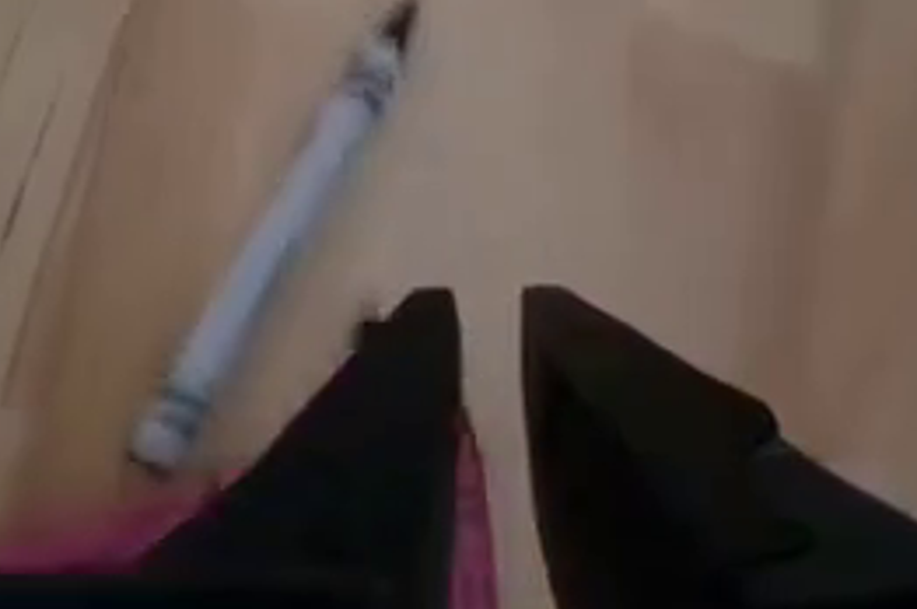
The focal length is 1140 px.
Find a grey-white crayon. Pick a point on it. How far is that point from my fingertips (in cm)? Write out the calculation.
Where the fingertips would meet: at (505, 349), depth ≈ 11.0 cm
Grey-white crayon: at (348, 117), depth ≈ 19.9 cm
Ahead = object depth − fingertip depth = 19.9 − 11.0 = 8.9 cm
Right of the fingertips ≈ -1.9 cm
Down from the fingertips ≈ -2.5 cm
Straight-line distance = √(ahead² + right² + down²) = √(8.9² + (-1.9)² + (-2.5)²) = 9.4 cm
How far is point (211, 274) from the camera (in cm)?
18.8
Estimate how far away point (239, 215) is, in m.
0.191
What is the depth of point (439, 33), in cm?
20.7
